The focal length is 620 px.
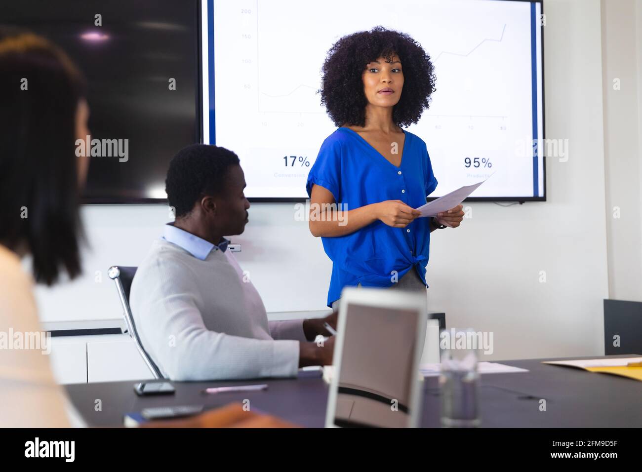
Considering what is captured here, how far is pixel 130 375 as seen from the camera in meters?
2.55

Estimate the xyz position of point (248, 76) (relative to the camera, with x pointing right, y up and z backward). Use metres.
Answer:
(-0.35, 0.77, -2.98)

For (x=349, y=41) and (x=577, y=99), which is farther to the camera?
(x=577, y=99)

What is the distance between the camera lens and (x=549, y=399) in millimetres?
1082

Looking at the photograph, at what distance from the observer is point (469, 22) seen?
3.29 metres

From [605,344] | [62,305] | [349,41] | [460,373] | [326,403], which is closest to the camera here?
[460,373]

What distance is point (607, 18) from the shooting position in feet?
11.8

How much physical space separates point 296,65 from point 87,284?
1.44 m

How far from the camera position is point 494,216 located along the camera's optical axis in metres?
3.36

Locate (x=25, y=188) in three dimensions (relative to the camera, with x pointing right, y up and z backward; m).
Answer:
(-0.29, 0.05, -0.62)

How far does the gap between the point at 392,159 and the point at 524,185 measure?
1.59 meters

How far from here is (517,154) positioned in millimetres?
3340

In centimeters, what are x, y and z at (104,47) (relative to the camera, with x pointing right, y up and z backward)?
(-98, 86, -282)

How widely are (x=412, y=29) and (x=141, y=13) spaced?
134 cm

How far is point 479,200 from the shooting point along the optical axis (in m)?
3.28

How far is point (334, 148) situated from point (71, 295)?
1.55 metres

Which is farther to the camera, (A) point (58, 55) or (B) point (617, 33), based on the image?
(B) point (617, 33)

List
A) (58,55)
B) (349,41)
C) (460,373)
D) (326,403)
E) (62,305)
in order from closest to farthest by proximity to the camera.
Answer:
(58,55) < (460,373) < (326,403) < (349,41) < (62,305)

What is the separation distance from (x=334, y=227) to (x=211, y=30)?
150cm

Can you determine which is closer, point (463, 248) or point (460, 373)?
point (460, 373)

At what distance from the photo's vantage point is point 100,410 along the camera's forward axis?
3.31ft

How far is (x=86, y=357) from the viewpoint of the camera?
2.55 metres

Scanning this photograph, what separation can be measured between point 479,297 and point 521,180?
0.67 metres
